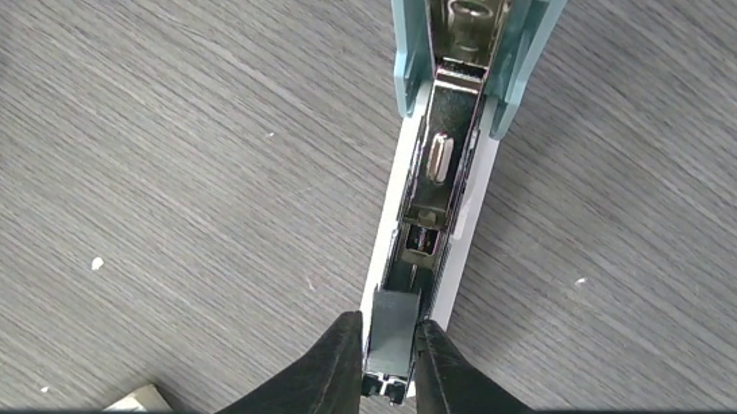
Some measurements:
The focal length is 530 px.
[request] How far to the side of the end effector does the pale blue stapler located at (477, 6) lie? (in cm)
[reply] 1.7 right
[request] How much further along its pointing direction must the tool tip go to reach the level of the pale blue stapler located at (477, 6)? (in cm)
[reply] 1.1
